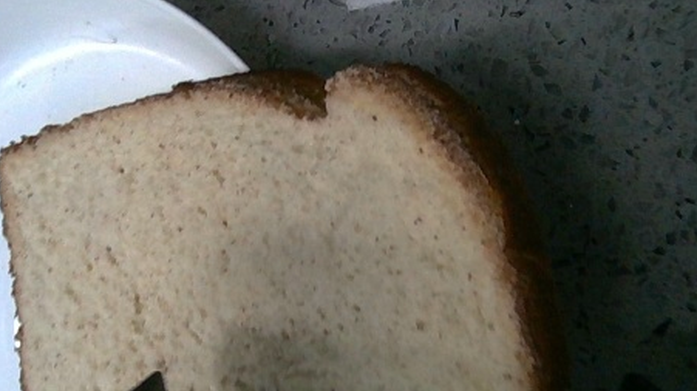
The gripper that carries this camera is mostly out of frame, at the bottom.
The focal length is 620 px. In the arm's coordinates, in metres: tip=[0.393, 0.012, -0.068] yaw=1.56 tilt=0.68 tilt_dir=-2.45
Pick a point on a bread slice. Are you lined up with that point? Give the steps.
Bread slice: pixel (306, 248)
Where the gripper would land if lowered vertically: (378, 389)
Offset right in the picture ≈ -0.011 m
Offset up in the picture ≈ 0.023 m
Picture right, in the arm's axes = (cos(yaw), sin(yaw)) = (cos(1.56), sin(1.56)) = (0.011, 1.000)
Picture up, in the arm's axes = (-sin(yaw), cos(yaw)) = (-1.000, 0.011)
Move = offset right × picture right + offset up × picture up = -0.011 × (0.011, 1.000) + 0.023 × (-1.000, 0.011) = (-0.023, -0.011) m
Target = tip + move = (0.393, 0.012) + (-0.023, -0.011) = (0.370, 0.001) m
Distance to move = √((-0.023)² + (-0.011)²) = 0.025 m
Lined up (within 0.02 m)? 0.025 ≥ 0.02, so no
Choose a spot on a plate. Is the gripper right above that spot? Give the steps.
Plate: pixel (36, 51)
Where the gripper would land if lowered vertically: (378, 389)
Offset right in the picture ≈ -0.105 m
Offset up in the picture ≈ 0.073 m
Picture right, in the arm's axes = (cos(yaw), sin(yaw)) = (cos(1.56), sin(1.56)) = (0.011, 1.000)
Picture up, in the arm's axes = (-sin(yaw), cos(yaw)) = (-1.000, 0.011)
Move = offset right × picture right + offset up × picture up = -0.105 × (0.011, 1.000) + 0.073 × (-1.000, 0.011) = (-0.074, -0.104) m
Target = tip + move = (0.393, 0.012) + (-0.074, -0.104) = (0.319, -0.092) m
Distance to move = √((-0.074)² + (-0.104)²) = 0.128 m
Lined up (within 0.02 m)? 0.128 ≥ 0.02, so no
